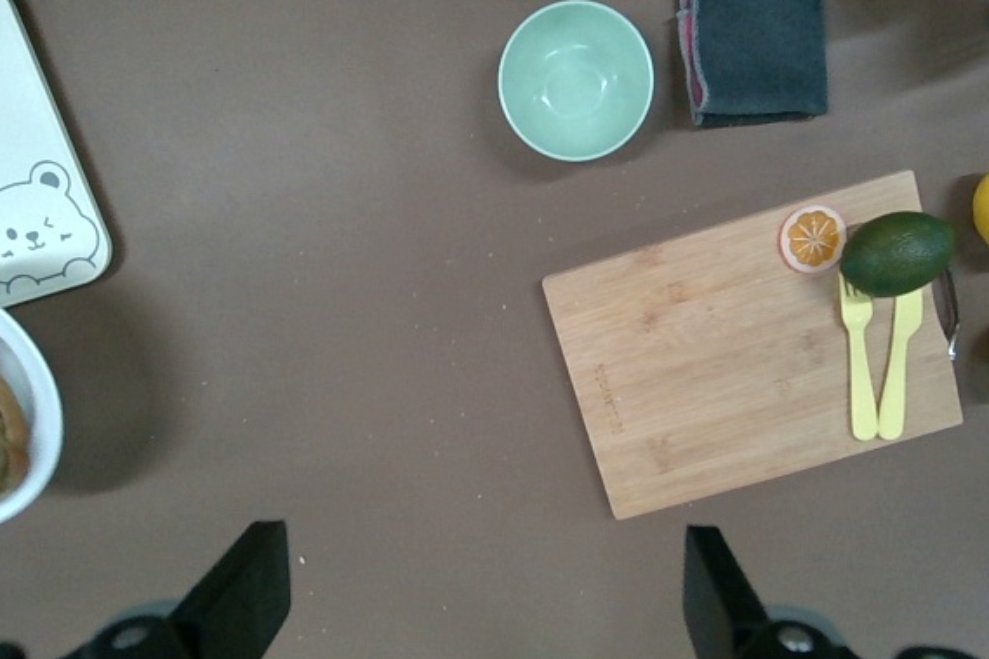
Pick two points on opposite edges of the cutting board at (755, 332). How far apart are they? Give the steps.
Actual size ~ 23.8 cm
Edge pixels: (726, 223), (793, 471)
Apparent size = sqrt((793 - 726)**2 + (471 - 223)**2) = 257 px
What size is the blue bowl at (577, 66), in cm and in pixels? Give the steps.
Actual size ~ 12.1 cm
Edge pixels: (576, 0), (576, 160)
Apparent size = 160 - 0 = 160 px
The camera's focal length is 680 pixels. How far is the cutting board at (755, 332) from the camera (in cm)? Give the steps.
Depth = focal length * actual size / apparent size = 680 * 23.8 / 257 = 63.0 cm
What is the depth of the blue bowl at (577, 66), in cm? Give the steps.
Depth = focal length * actual size / apparent size = 680 * 12.1 / 160 = 51.4 cm
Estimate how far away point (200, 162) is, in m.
0.588
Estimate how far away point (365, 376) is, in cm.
62.0
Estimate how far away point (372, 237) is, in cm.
59.7
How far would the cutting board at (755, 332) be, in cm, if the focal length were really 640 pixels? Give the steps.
Depth = focal length * actual size / apparent size = 640 * 23.8 / 257 = 59.3 cm
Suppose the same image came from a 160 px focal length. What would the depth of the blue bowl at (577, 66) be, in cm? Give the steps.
Depth = focal length * actual size / apparent size = 160 * 12.1 / 160 = 12.1 cm
